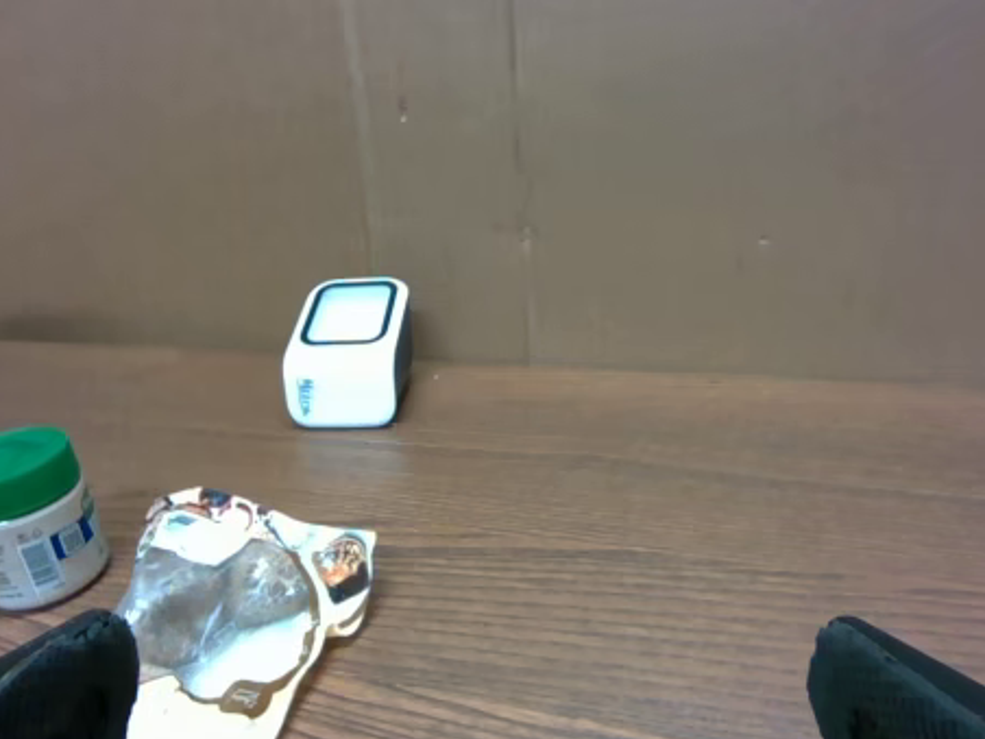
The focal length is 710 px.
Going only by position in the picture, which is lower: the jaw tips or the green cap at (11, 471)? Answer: the jaw tips
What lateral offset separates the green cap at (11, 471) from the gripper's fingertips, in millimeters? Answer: left by 248 mm
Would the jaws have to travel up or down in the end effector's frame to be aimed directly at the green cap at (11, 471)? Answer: down
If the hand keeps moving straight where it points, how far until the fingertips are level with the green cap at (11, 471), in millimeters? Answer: 246 mm
